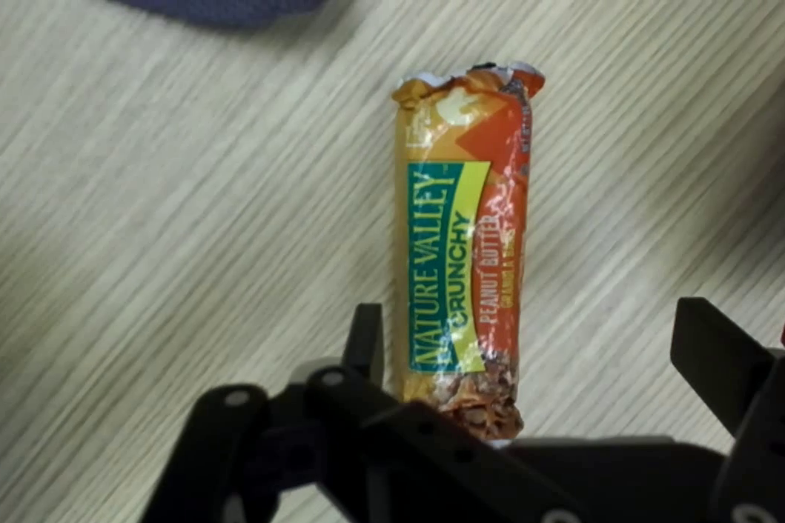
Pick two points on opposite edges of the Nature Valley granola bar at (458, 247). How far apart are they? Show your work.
Physical size ≈ 4.0 cm
Edges: (395, 244), (522, 252)
Apparent size = √((522 - 395)² + (252 - 244)²) = 127 px
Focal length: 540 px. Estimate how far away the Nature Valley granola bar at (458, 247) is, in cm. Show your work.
Distance from the camera = focal length × physical size / apparent size = 540 × 4.0 / 127 = 17.0 cm
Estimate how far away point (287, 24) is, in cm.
17.4
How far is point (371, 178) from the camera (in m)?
0.185
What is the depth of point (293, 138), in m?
0.180
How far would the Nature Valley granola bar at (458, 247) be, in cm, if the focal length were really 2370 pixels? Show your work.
Distance from the camera = focal length × physical size / apparent size = 2370 × 4.0 / 127 = 74.6 cm
